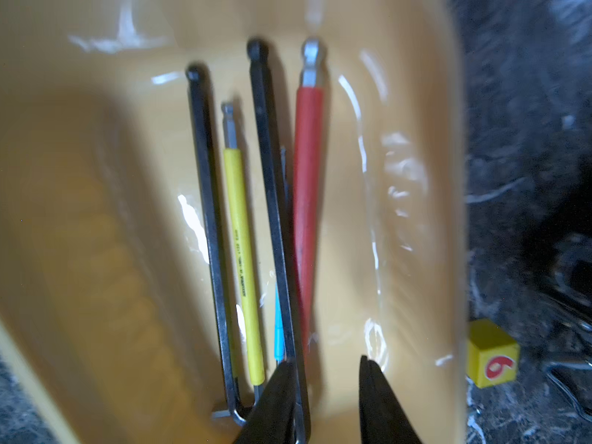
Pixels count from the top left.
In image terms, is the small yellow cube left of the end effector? No
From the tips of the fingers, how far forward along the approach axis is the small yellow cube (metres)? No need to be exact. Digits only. 0.05
